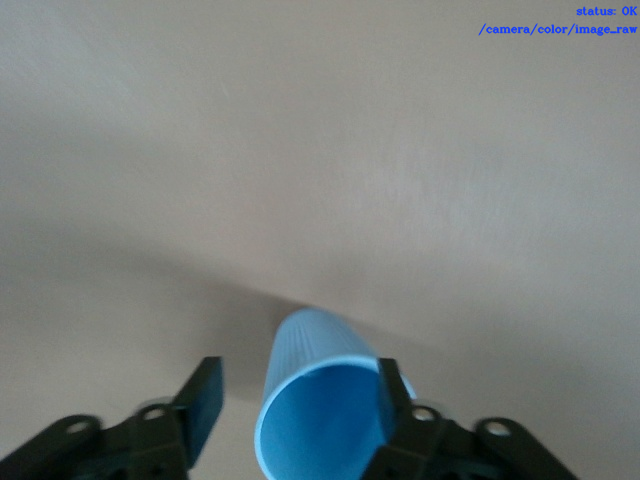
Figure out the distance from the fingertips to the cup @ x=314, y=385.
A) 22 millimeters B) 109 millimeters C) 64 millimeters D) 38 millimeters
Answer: B
